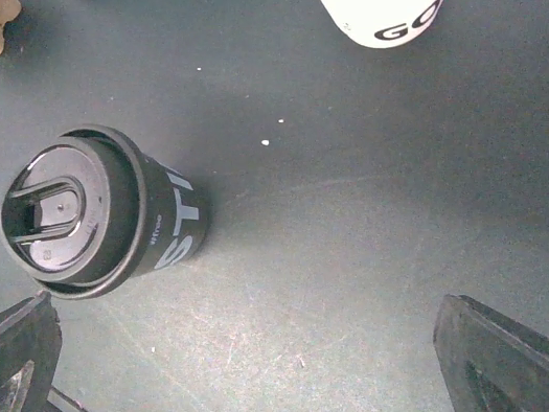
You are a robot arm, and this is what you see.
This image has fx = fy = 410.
Which way to the black paper cup from the tool tip, left or right?
Answer: left
Does the end effector need a leftward or rightward shift to align with the black lid?
Answer: left
If the end effector travels 2 inches straight along where it's pointed, does it stop short of the black lid? Write 1 for yes and 0 for no.
Answer: 1
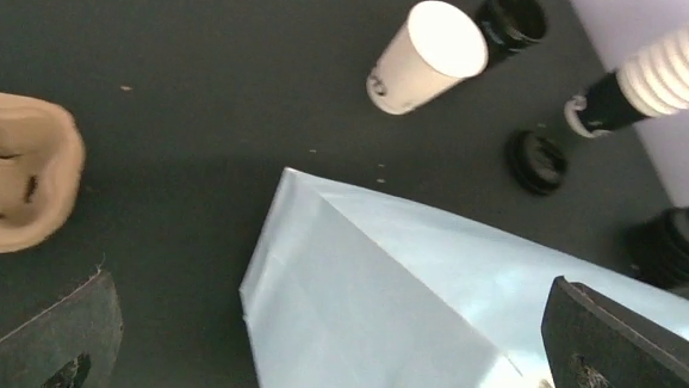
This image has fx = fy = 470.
Which way to the brown cup carrier from the tool tip, left or right?
Answer: left
If the end effector travels 20 inches straight along where it's pointed, does it stop short of the brown cup carrier? Write 1 for yes and 0 for no.
Answer: 0
